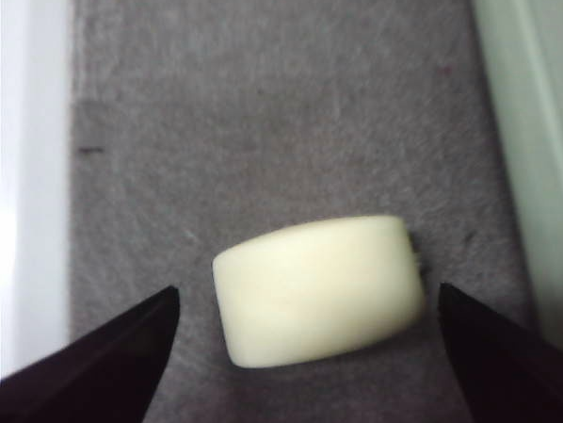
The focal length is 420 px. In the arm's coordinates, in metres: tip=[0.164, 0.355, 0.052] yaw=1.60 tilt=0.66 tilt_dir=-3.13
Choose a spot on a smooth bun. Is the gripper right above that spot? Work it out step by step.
Smooth bun: at (319, 288)
Where the gripper would land: (312, 299)
Offset right in the image ≈ 0.002 m
Offset up in the image ≈ 0.002 m
Image right, in the arm's axes = (cos(yaw), sin(yaw)) = (cos(1.60), sin(1.60)) = (-0.029, 1.000)
Image up, in the arm's axes = (-sin(yaw), cos(yaw)) = (-1.000, -0.029)
Move = offset right · image right + offset up · image up = 0.002 · (-0.029, 1.000) + 0.002 · (-1.000, -0.029) = (-0.002, 0.002) m
Target = tip + move = (0.164, 0.355) + (-0.002, 0.002) = (0.162, 0.357) m
Distance to move = √((-0.002)² + 0.002²) = 0.003 m
Lined up (within 0.02 m)? 0.003 < 0.02, so yes
